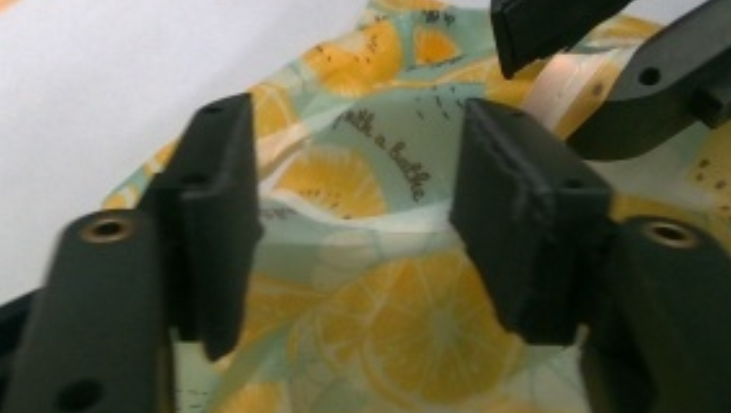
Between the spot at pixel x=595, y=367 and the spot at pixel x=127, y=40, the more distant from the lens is the spot at pixel x=127, y=40.
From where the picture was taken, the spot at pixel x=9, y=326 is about 72 millimetres away.
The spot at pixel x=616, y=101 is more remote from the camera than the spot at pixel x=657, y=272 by 66 millimetres.
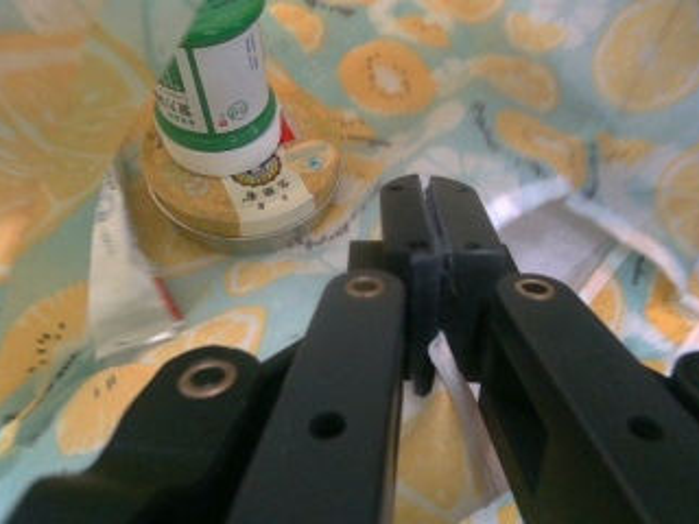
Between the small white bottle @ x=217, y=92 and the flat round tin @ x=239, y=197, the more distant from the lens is the flat round tin.
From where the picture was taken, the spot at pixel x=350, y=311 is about 71 millimetres away.
